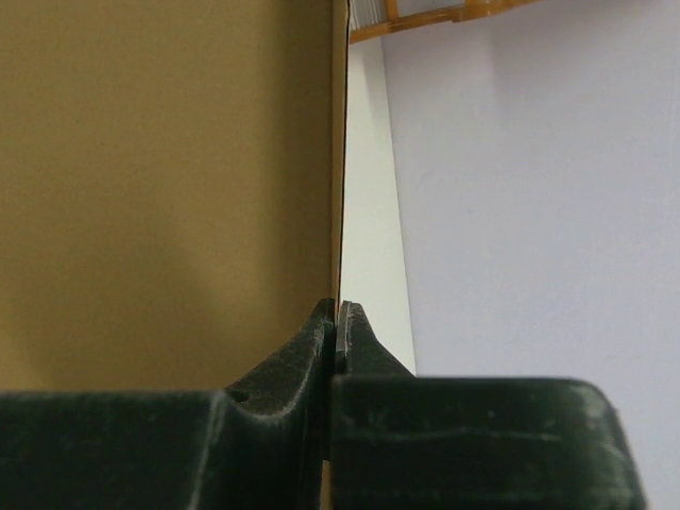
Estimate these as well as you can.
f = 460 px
<question>Is the spot at pixel <463, 33> in front of the spot at pixel <482, 261>, as seen from the camera?
A) Yes
B) No</question>
<answer>A</answer>
<question>Can you estimate how far the spot at pixel <100, 231> is from the spot at pixel <318, 104>?
A) 0.062 m
B) 0.104 m</question>
<answer>B</answer>
<question>How far back from the lens is the spot at pixel <561, 98>?
A) 0.724 m
B) 0.454 m</question>
<answer>B</answer>
<question>Tell me the distance from the viewpoint to the spot at pixel <318, 104>.
A) 0.065 m
B) 0.106 m
C) 0.172 m
D) 0.278 m</question>
<answer>C</answer>
<question>Depth reading at the spot at pixel <255, 293>?
A) 0.184 m
B) 0.127 m</question>
<answer>A</answer>
<question>Figure out whether the spot at pixel <643, 460> or the spot at pixel <100, 231> is nearer the camera.
A) the spot at pixel <100, 231>
B) the spot at pixel <643, 460></question>
<answer>A</answer>
